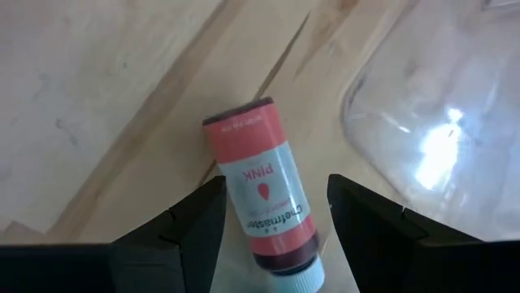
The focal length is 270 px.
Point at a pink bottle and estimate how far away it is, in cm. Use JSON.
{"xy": [252, 150], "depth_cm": 10.6}
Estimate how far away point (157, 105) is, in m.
0.126
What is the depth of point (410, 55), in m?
0.190
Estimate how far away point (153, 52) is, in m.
0.126
